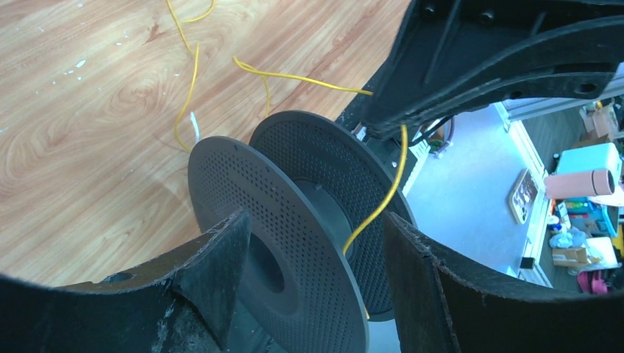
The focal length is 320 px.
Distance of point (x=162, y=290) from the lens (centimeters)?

6.5 centimeters.

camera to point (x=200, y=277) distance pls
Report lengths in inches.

3.4 inches.

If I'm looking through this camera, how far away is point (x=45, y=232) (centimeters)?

24.5 centimeters.

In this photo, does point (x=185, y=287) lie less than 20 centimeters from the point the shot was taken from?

Yes.

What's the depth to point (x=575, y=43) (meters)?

0.137 meters.

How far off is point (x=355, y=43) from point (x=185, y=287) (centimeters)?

48.0 centimeters.

